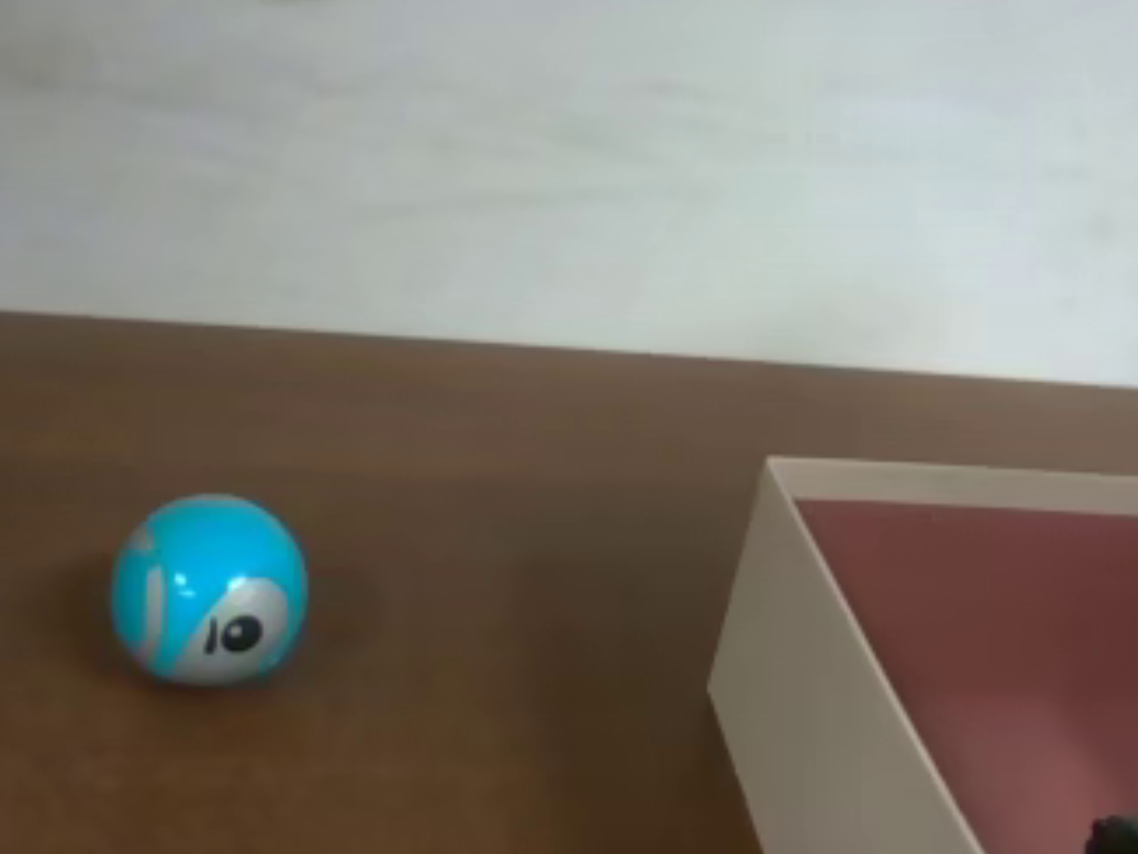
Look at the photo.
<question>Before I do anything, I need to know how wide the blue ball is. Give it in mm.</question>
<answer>56 mm</answer>
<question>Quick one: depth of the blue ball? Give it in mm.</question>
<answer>332 mm</answer>
